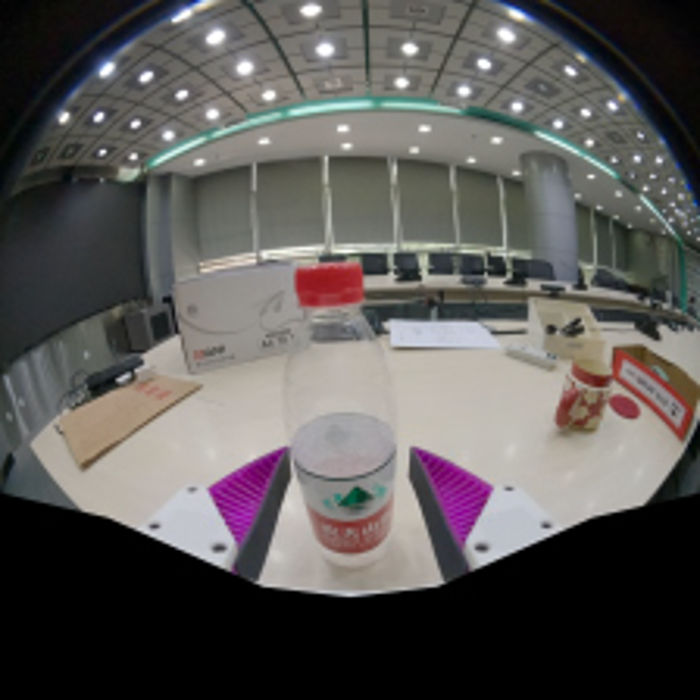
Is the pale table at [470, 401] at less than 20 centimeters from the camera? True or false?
False.

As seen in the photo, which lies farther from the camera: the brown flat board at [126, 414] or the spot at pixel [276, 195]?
The spot at pixel [276, 195].

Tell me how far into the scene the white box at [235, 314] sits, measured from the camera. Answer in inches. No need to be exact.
~23 inches.

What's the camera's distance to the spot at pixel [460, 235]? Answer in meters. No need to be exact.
~5.18 meters.

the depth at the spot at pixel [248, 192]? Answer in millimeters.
~4328 millimeters.

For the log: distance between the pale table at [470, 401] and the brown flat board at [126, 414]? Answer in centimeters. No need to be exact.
~64 centimeters.

